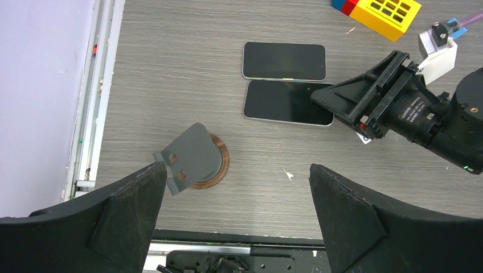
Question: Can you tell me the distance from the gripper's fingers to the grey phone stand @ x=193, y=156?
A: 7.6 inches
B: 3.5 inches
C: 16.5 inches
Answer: A

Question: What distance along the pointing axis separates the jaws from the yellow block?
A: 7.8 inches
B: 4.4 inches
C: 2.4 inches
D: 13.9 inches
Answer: D

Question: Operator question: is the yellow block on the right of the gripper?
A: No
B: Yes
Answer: B

